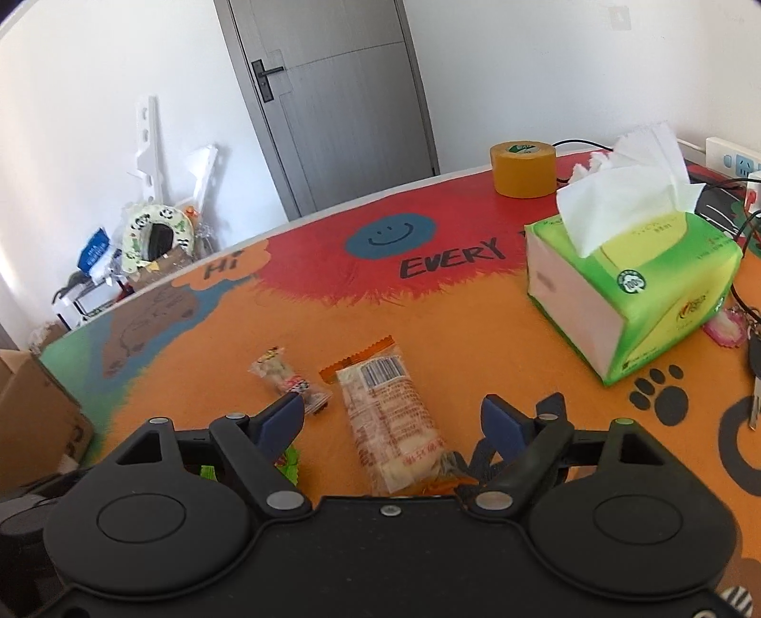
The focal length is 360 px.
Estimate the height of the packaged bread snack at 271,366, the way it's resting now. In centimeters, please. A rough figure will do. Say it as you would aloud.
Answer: Two centimetres.
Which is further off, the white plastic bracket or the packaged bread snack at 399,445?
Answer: The white plastic bracket.
